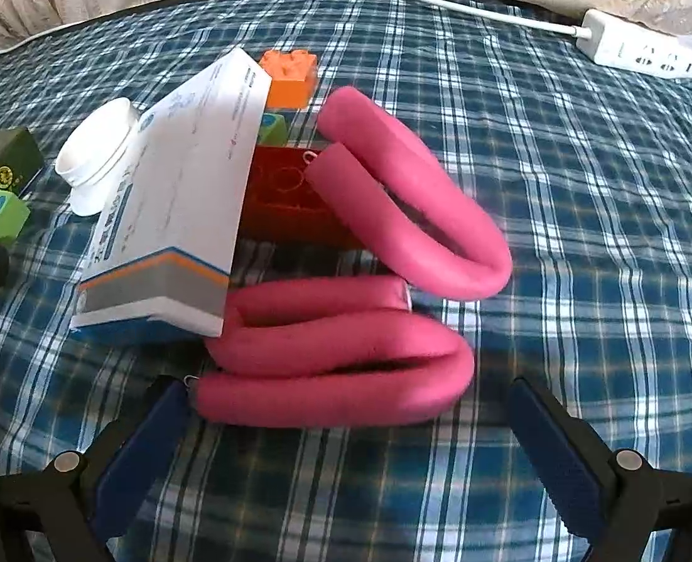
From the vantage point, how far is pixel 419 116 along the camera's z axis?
187 millimetres

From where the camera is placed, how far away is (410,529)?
94 mm

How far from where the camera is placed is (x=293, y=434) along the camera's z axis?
0.109 metres

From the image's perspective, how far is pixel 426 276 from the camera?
11.0 centimetres

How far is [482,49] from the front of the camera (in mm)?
235

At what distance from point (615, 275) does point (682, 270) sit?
0.048 meters

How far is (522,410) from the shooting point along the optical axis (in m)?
0.096

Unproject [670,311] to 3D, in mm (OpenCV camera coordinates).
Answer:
(139, 15, 123)

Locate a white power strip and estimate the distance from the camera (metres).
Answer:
(646,46), 0.219 metres

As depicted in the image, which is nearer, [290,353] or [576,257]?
[290,353]

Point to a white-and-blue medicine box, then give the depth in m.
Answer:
(178, 214), 0.092 m

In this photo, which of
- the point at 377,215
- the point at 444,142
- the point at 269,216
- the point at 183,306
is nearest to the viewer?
the point at 183,306

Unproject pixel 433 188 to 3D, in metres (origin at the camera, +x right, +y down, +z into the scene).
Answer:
(0.027, -0.028, 0.114)

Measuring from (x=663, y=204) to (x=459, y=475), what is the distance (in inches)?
7.03

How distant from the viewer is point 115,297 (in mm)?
95

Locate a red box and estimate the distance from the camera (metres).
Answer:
(285, 195), 0.130 metres

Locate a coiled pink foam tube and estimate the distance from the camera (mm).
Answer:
(348, 358), 104 mm

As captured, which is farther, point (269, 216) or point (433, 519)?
point (269, 216)

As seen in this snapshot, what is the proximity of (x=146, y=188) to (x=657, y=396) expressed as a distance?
0.195 m

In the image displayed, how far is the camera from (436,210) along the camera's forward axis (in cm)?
11.5

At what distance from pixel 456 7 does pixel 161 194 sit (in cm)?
30.1
